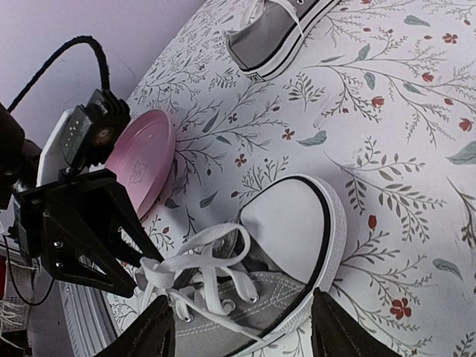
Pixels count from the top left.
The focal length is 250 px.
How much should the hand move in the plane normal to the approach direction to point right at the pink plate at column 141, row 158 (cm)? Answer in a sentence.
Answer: The gripper should go 15.3 cm left and 4.6 cm down.
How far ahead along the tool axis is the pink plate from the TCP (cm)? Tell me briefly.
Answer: Approximately 29.3 cm.
